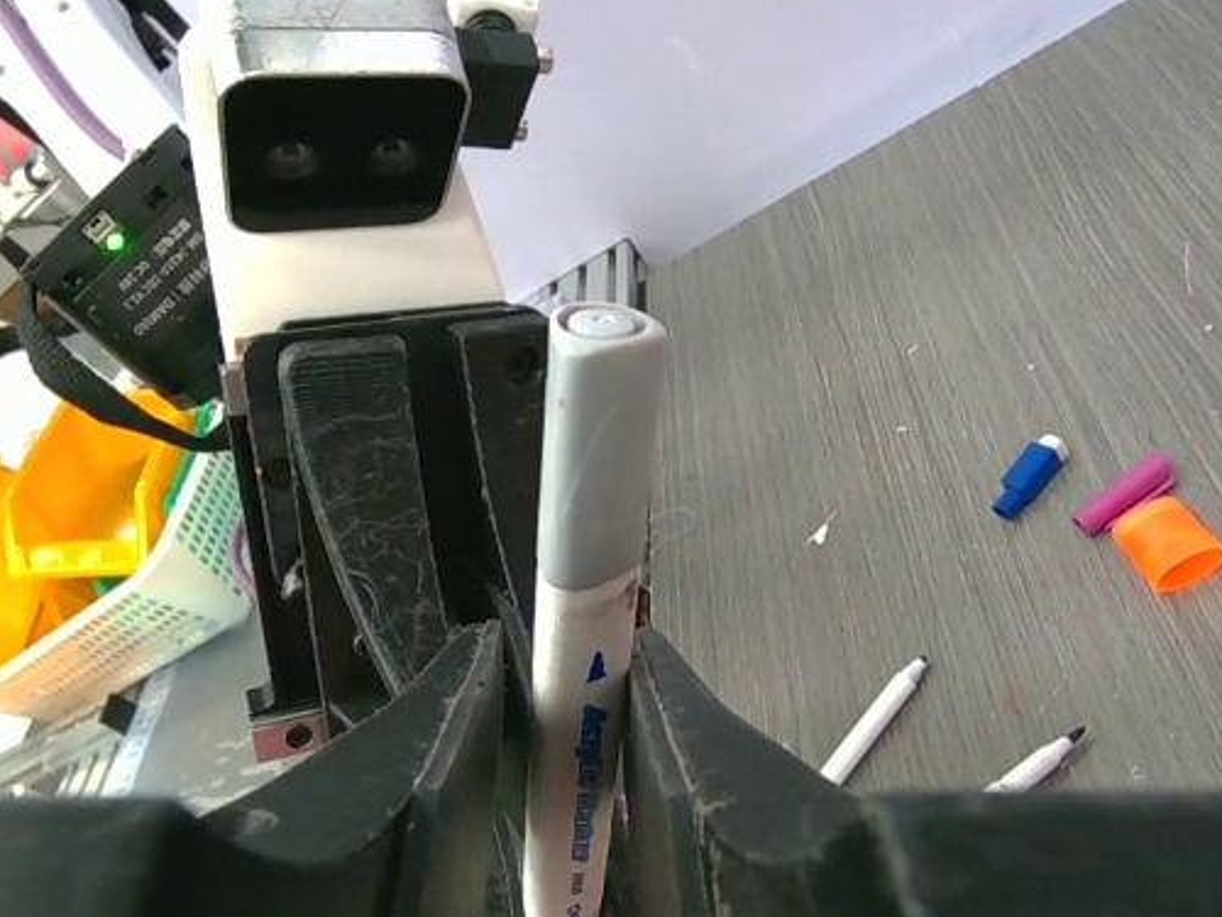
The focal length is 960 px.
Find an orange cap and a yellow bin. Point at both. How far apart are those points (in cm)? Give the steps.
Orange cap: pixel (1164, 541), depth ≈ 35.1 cm
Yellow bin: pixel (84, 507), depth ≈ 83.8 cm
Gap across the image ≈ 64.7 cm
Depth gap = 83.8 − 35.1 = 48.7 cm
Total distance = √(gap across the image² + depth gap²) = √(64.7² + 48.7²) = 81.0 cm
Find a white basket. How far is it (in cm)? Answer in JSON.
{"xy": [182, 597], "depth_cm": 74.9}
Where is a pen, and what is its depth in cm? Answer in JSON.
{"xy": [871, 725], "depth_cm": 39.2}
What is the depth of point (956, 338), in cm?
50.0
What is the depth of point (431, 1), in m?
0.166
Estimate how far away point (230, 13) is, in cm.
15.5
